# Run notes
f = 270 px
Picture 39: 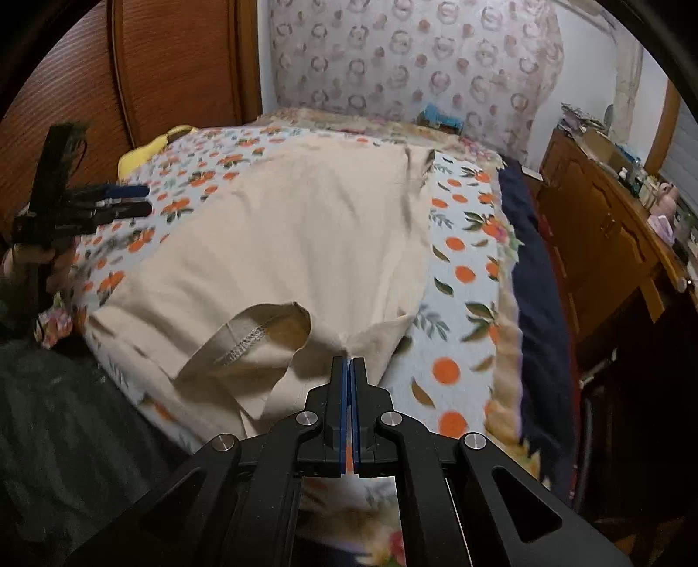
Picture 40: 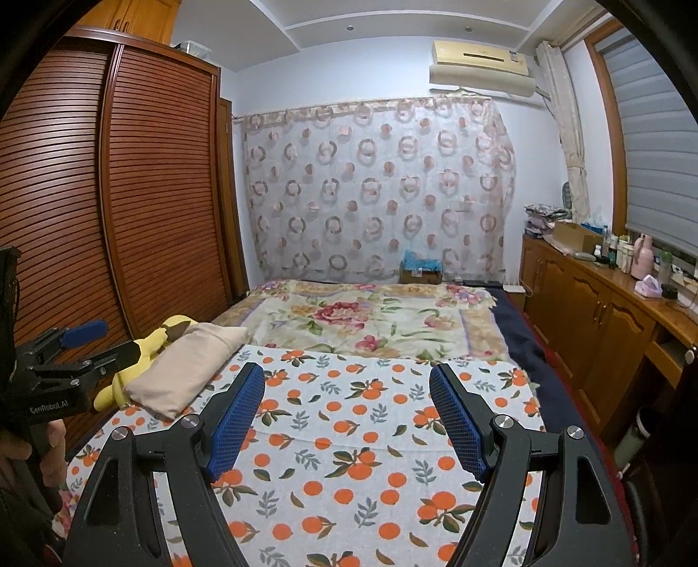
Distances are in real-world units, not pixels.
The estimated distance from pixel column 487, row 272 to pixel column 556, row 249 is 0.688 m.
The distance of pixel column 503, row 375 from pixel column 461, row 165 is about 1.932 m.
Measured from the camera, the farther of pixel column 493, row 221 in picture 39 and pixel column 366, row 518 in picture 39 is pixel column 493, row 221 in picture 39.
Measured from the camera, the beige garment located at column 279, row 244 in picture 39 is 0.231 m away.
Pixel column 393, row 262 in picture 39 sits 0.237 m from the camera.
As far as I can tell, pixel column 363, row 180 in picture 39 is 0.295 m from the camera.
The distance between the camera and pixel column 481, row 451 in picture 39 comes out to 0.061 m.
